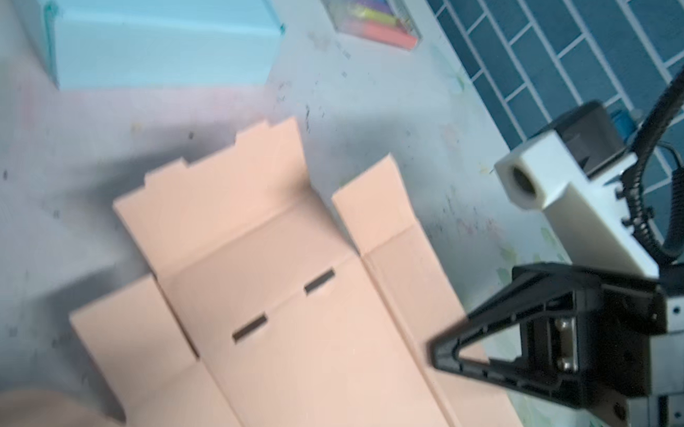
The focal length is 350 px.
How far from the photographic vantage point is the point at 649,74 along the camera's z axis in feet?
1.757

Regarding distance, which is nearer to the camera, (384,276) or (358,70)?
(384,276)

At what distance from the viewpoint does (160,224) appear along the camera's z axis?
0.513ft

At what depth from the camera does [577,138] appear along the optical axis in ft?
0.643

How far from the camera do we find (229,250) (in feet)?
0.589

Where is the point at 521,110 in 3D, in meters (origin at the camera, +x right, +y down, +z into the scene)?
(0.293, -0.149, 0.640)

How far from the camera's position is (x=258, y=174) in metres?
0.183

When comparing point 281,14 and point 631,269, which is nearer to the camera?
point 631,269

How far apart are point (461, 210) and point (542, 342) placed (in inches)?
9.23

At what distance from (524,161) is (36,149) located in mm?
252

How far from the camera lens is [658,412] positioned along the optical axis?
16.0 cm

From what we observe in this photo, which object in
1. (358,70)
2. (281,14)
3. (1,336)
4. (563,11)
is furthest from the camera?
(563,11)

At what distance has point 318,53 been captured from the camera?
383mm

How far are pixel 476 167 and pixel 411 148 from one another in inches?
5.16

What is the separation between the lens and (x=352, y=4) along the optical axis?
436 mm

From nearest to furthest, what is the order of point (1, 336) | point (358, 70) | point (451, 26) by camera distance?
point (1, 336) → point (358, 70) → point (451, 26)

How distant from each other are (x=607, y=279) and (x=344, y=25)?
0.347 meters

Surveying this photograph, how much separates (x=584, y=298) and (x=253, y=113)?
24.6 centimetres

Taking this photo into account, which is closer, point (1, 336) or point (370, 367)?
point (1, 336)

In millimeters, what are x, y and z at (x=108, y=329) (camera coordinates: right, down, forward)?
(-104, 48, 143)

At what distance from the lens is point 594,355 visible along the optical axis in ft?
0.607

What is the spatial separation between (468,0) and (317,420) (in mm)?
695

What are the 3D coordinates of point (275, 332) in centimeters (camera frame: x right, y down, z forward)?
(-3.6, 5.9, 17.6)
